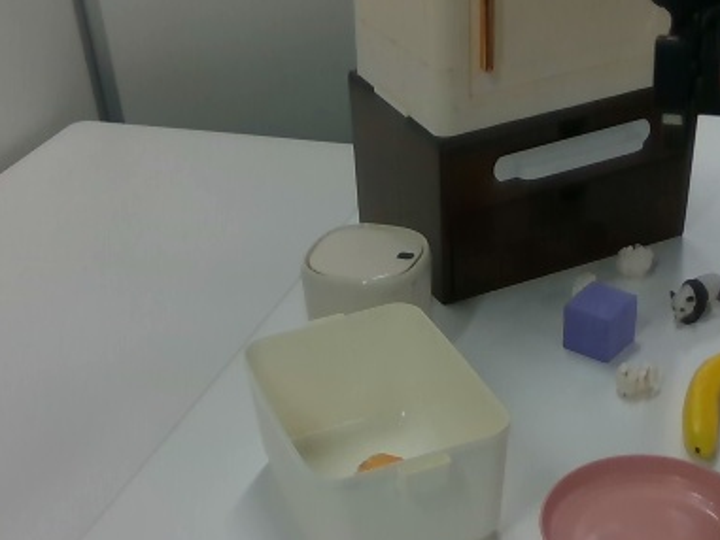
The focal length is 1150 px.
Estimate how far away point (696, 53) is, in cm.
95.5
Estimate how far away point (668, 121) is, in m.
0.974
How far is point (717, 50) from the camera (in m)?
1.004
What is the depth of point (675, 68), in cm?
92.9
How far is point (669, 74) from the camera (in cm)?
93.3
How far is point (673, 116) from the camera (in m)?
0.968
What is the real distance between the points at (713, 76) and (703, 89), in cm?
1.5
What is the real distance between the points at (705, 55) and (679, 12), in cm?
4.6
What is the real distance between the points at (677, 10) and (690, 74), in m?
0.054
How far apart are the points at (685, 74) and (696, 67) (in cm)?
3.2
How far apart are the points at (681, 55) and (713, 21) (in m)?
0.078
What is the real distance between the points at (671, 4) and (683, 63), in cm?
5.2
